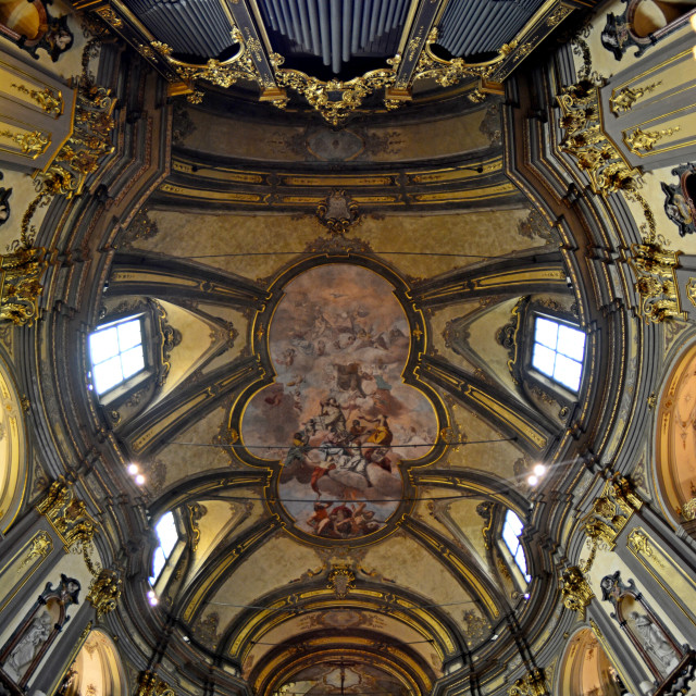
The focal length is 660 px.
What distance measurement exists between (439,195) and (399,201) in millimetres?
990

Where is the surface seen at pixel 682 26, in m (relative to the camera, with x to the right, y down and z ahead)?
(3.98, -3.82, 7.80)

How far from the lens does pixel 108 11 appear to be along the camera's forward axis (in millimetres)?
9547

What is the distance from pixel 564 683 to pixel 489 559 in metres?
4.97

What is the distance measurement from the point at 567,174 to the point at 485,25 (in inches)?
118

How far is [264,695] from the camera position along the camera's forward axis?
2177 centimetres

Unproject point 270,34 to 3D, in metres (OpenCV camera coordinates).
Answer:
(-1.26, -5.08, 10.62)

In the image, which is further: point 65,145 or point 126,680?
point 126,680

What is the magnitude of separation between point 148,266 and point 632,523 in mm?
11308

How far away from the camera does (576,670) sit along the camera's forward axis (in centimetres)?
1472

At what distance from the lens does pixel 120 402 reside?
15.6m

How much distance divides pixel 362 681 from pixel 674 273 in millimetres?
19776

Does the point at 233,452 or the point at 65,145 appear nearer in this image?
the point at 65,145

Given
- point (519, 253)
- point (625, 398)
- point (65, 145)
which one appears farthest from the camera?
point (519, 253)

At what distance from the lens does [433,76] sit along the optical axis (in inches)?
452

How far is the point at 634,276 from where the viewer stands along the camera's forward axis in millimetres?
11344

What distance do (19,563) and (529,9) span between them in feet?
39.4

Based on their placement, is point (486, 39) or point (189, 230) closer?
point (486, 39)

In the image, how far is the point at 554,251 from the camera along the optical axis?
14367 mm

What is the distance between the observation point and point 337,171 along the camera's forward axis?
49.8ft

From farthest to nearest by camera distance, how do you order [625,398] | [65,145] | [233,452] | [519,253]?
[233,452], [519,253], [625,398], [65,145]

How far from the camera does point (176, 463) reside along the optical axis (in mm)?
17453

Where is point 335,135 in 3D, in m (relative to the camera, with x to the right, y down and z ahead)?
(-0.28, -4.76, 14.70)
